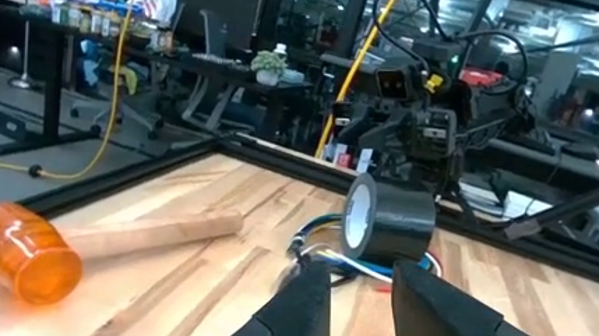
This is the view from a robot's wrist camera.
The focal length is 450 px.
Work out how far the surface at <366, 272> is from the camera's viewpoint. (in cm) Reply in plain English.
49.0 centimeters.
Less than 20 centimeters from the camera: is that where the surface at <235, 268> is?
No
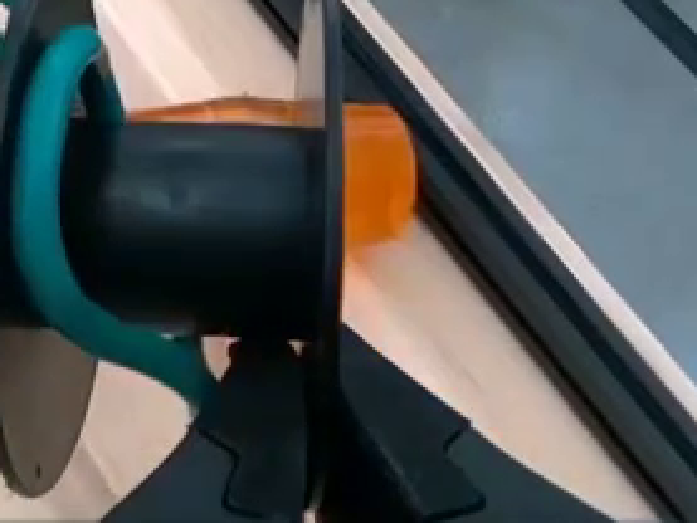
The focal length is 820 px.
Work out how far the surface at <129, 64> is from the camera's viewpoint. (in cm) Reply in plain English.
29.8 centimeters.
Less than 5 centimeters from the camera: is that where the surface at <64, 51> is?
No
